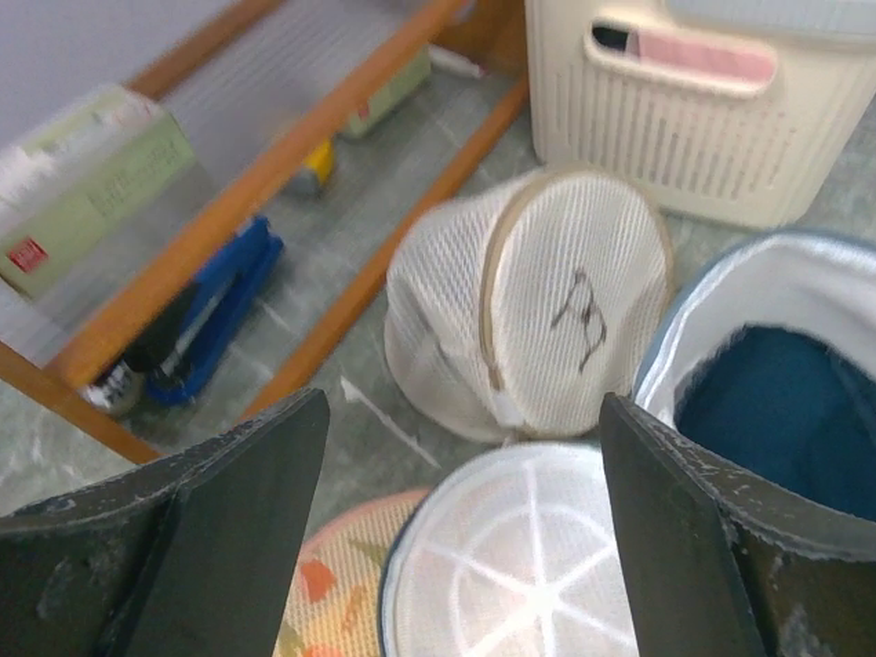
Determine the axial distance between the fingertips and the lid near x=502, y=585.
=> The gripper's remaining advance to be level with the lid near x=502, y=585 is 0.2 in.
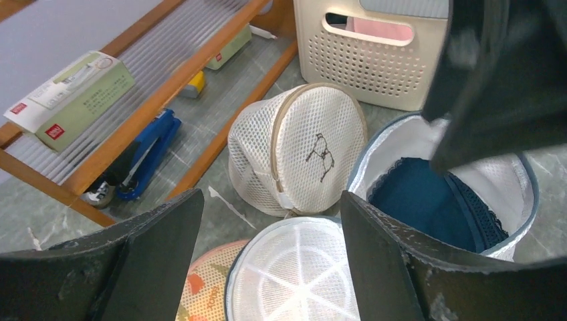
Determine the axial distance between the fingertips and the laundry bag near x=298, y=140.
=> The gripper's remaining advance to be level with the laundry bag near x=298, y=140 is 5.3 in.
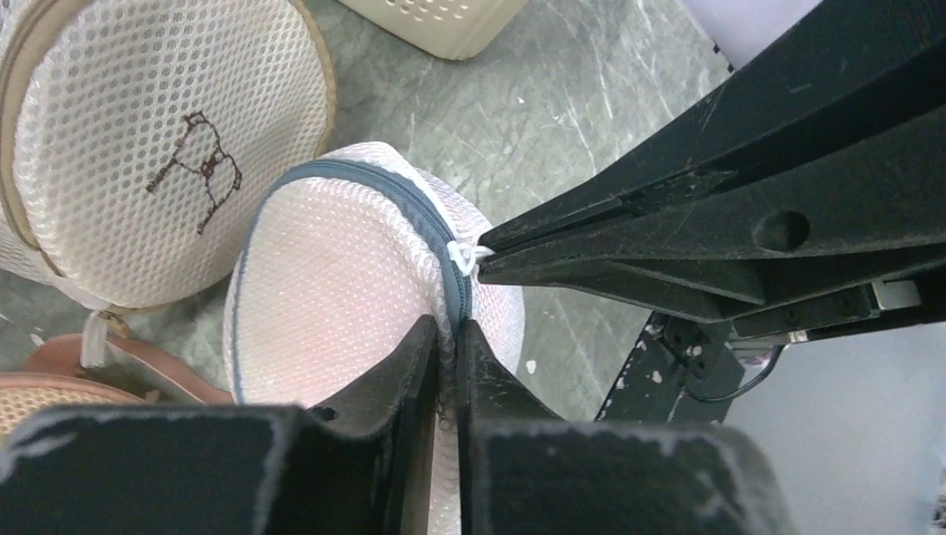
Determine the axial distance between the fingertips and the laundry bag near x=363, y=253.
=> The gripper's remaining advance to be level with the laundry bag near x=363, y=253 is 0.8 in.
